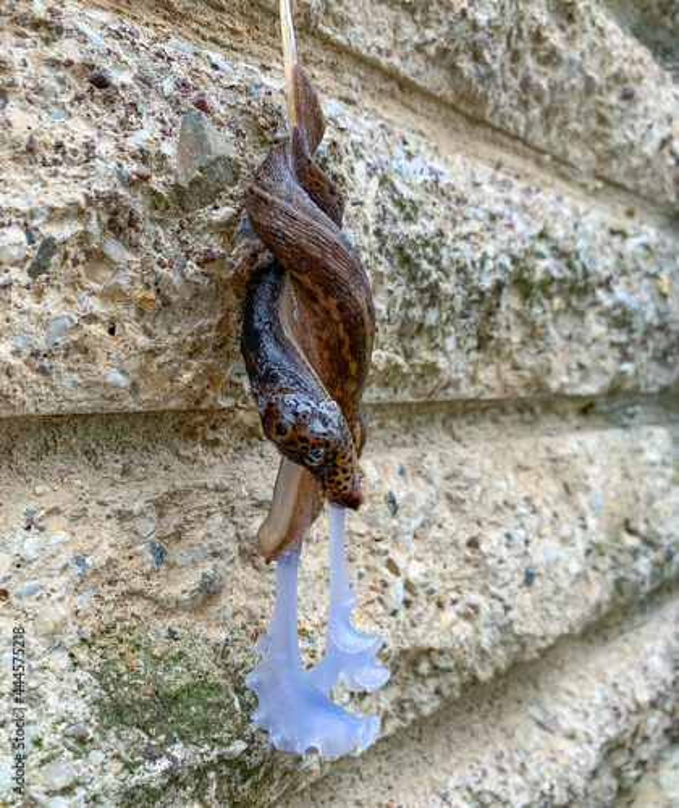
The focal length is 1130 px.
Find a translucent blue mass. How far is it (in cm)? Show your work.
Location: (340, 661)
Endpoints: (311, 752), (330, 506)
Span in pixels = sqrt((330 - 311)^2 + (752 - 506)^2) = 247 px
True span ≈ 6.5 cm
Depth = focal length * true span / span in pixels = 1130 * 6.5 / 247 = 29.7 cm
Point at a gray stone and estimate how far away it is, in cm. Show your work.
Location: (201, 162)
Endpoints: (201, 112), (201, 207)
Span in pixels = 207 - 112 = 95 px
True span ≈ 2.6 cm
Depth = focal length * true span / span in pixels = 1130 * 2.6 / 95 = 30.9 cm
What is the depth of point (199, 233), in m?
0.31
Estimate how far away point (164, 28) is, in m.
0.31
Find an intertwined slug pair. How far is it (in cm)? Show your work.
Location: (306, 330)
Endpoints: (296, 68), (301, 538)
Span in pixels = sqrt((301 - 296)^2 + (538 - 68)^2) = 470 px
True span ≈ 12.4 cm
Depth = focal length * true span / span in pixels = 1130 * 12.4 / 470 = 29.8 cm
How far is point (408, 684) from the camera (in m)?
0.38
